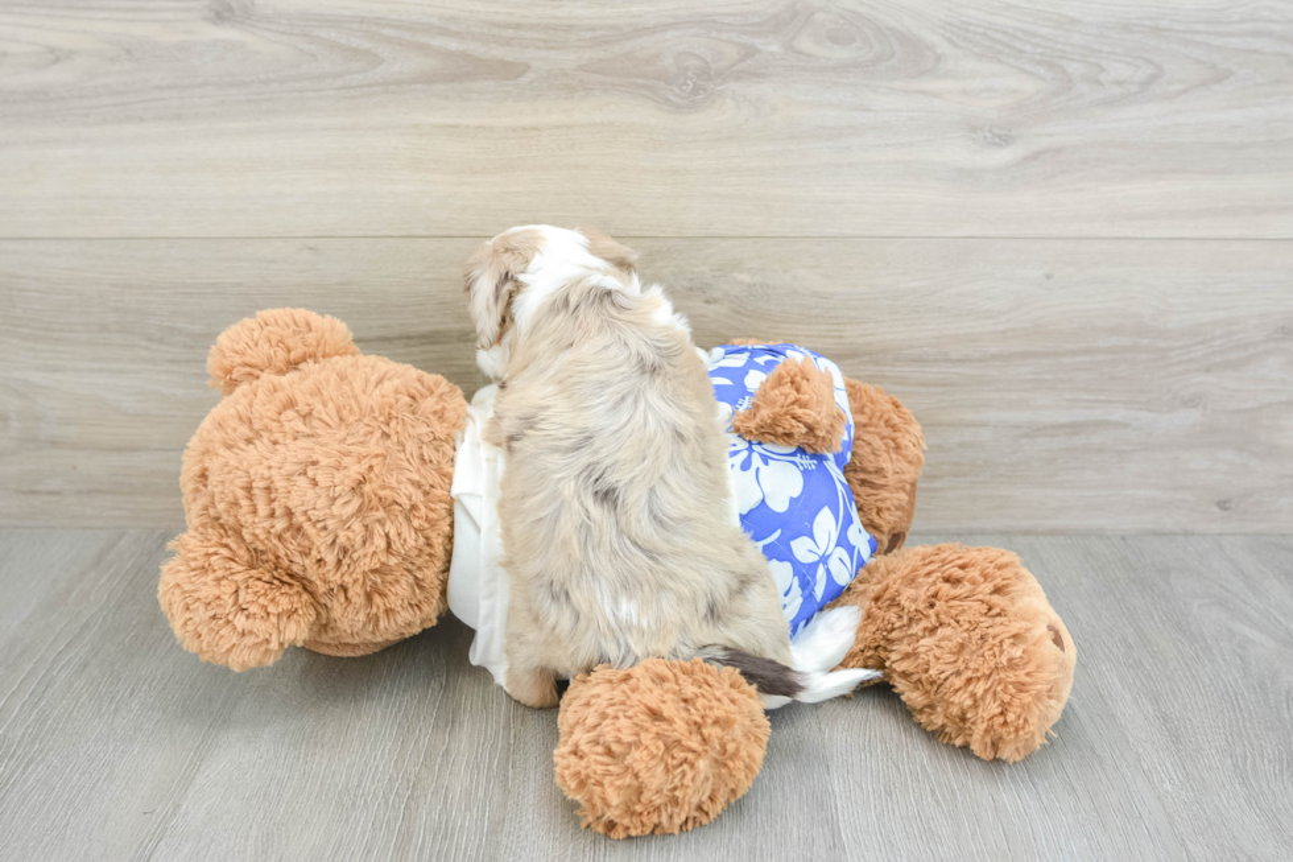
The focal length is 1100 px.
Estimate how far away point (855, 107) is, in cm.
65.6
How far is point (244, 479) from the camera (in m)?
0.56
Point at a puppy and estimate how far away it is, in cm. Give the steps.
Pixel: (620, 483)
Opposite edges: (509, 230), (771, 705)
Size in pixels = sqrt((771 - 509)**2 + (705 - 230)**2) = 542 px
Physical size ~ 26.5 cm
Distance = focal length * physical size / size in pixels = 1100 * 26.5 / 542 = 53.8 cm
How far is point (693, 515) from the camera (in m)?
0.53
